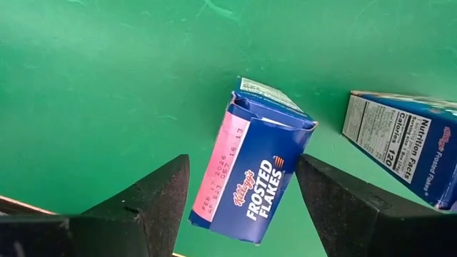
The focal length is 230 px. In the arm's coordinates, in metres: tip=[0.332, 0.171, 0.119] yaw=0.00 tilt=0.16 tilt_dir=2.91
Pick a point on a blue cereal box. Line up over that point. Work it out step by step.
Blue cereal box: at (267, 128)
Where the gripper would land: (249, 166)
Offset right in the picture ~ 0.007 m
Offset up in the picture ~ 0.020 m
Picture right, in the arm's axes = (cos(yaw), sin(yaw)) = (cos(0.00), sin(0.00)) = (1.000, 0.000)
Picture up, in the arm's axes = (-sin(yaw), cos(yaw)) = (0.000, 1.000)
Move = offset right * picture right + offset up * picture up = 0.007 * (1.000, 0.000) + 0.020 * (0.000, 1.000) = (0.007, 0.020) m
Target = tip + move = (0.332, 0.171) + (0.007, 0.020) = (0.339, 0.191) m
Length of the move = sqrt(0.007**2 + 0.020**2) = 0.021 m
Already lined up (within 0.02 m)? 0.021 >= 0.02, so no
